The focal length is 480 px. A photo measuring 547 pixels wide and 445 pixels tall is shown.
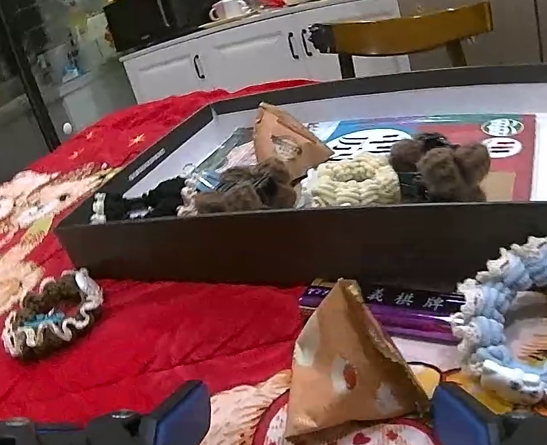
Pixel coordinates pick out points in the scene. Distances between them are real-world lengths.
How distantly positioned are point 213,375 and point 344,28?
110.3 cm

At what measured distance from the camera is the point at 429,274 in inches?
7.88

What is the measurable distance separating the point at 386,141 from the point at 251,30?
1.75 meters

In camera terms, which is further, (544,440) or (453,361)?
(453,361)

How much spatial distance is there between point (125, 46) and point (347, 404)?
2.40 meters

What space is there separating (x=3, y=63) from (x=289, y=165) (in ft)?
6.60

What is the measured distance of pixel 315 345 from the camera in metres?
0.14

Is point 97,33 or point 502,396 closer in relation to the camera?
point 502,396

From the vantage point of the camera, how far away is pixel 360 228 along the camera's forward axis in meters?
0.20

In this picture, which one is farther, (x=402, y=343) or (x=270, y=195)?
(x=270, y=195)

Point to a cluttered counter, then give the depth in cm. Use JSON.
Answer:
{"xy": [265, 7], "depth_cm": 198.6}

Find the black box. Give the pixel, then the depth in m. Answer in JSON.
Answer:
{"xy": [330, 249], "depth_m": 0.216}

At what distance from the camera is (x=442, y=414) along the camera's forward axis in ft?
0.36

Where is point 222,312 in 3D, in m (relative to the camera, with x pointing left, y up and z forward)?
(0.026, -0.044, 0.240)

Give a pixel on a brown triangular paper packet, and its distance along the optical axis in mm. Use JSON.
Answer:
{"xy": [350, 379], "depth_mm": 136}

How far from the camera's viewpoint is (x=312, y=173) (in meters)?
0.29

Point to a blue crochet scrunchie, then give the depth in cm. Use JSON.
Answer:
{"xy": [538, 328], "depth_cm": 16.5}

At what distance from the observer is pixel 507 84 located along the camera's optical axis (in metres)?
0.34

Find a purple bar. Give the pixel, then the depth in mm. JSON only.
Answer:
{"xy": [414, 307], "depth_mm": 188}

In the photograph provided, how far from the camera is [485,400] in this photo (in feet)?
0.48

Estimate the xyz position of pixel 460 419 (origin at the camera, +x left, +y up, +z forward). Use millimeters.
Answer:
(-42, -45, 100)

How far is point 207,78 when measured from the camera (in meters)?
2.12
